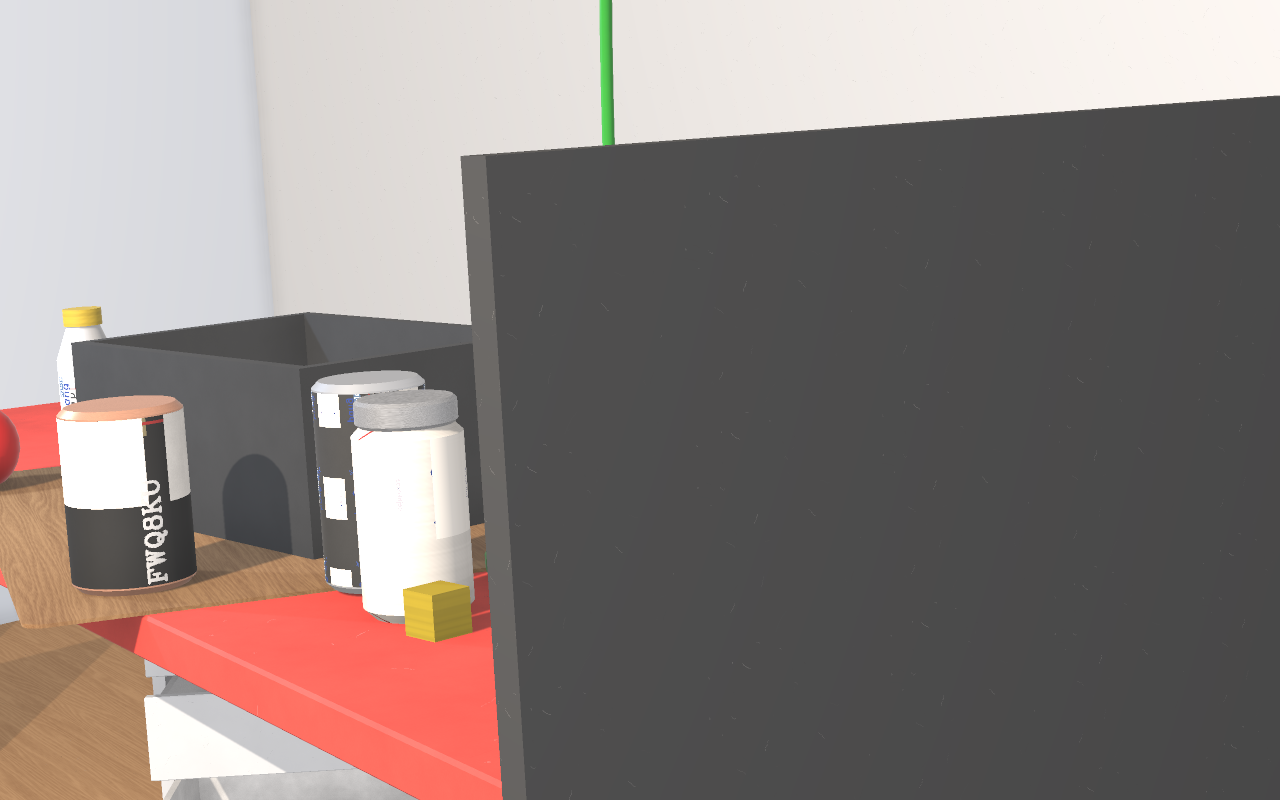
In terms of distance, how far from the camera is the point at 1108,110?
1036 mm

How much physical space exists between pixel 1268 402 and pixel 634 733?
395 mm

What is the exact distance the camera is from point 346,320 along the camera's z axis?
1.67 m

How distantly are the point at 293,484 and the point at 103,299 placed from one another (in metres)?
3.80

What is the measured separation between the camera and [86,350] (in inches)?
62.29

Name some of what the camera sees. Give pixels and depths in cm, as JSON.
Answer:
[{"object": "block", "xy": [437, 611], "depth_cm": 117.6}]

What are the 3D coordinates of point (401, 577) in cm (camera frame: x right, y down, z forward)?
(-12.9, 9.6, 121.1)

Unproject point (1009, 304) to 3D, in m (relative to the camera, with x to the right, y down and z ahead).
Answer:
(0.168, -0.043, 1.013)

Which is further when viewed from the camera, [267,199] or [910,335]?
[267,199]

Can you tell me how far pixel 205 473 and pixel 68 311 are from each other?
1.114 ft

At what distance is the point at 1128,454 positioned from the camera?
1064 millimetres

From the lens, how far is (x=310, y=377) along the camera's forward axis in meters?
1.38

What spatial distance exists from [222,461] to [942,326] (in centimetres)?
62.4

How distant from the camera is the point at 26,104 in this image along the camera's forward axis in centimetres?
487.9

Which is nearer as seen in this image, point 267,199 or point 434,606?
point 434,606

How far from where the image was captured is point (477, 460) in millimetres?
1470

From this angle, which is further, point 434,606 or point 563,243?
point 434,606

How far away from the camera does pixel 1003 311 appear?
3.319ft
